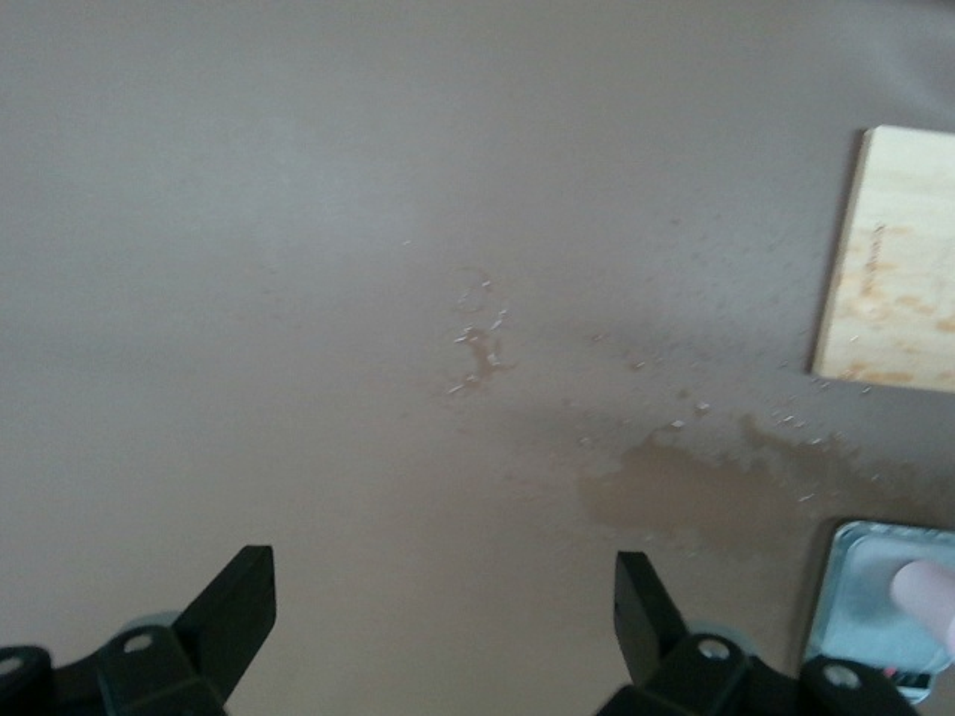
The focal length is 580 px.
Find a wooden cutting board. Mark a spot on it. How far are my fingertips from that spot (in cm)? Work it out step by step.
Where the fingertips would meet: at (445, 583), depth ≈ 16.4 cm
Wooden cutting board: at (887, 331), depth ≈ 56.5 cm
Ahead = object depth - fingertip depth = 56.5 - 16.4 = 40.1 cm
Right of the fingertips ≈ 41.0 cm
Down from the fingertips ≈ -9.4 cm
Straight-line distance = √(ahead² + right² + down²) = √(40.1² + 41.0² + (-9.4)²) = 58.1 cm
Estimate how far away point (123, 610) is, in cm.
61.5
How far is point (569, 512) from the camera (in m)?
0.606
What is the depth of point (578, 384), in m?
0.582
